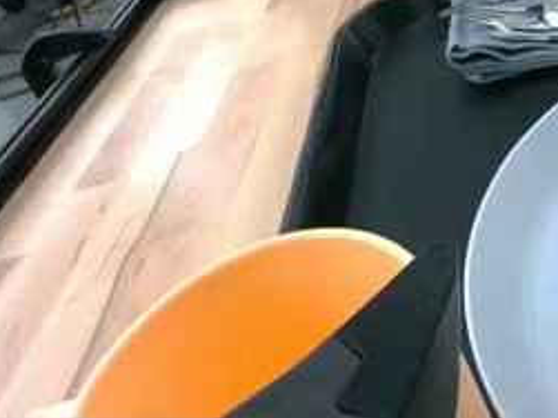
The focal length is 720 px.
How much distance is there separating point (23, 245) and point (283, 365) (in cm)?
30.3

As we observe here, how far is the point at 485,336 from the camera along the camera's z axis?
205 mm

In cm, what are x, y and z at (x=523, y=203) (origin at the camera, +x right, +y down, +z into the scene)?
(8.7, -0.1, 24.7)

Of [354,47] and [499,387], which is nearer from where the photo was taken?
[499,387]

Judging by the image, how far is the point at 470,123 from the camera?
356 mm

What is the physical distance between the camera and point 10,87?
3537mm

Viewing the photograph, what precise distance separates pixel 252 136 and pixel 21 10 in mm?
3695

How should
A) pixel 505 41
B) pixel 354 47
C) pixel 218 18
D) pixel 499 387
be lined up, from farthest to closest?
pixel 218 18 > pixel 354 47 > pixel 505 41 > pixel 499 387

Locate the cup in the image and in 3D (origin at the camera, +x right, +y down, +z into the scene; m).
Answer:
(221, 332), at (-0.013, 0.031, 0.196)

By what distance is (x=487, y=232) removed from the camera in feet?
0.78

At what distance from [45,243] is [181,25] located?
279 millimetres

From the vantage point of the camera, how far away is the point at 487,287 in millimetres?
219

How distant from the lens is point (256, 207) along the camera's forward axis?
38.7cm

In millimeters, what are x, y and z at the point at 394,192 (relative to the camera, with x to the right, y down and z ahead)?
(54, -8, 338)

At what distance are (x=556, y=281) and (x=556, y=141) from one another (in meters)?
0.07

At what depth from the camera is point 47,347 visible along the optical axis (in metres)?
0.37

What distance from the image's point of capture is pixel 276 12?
0.60 meters

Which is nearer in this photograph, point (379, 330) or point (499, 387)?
point (379, 330)
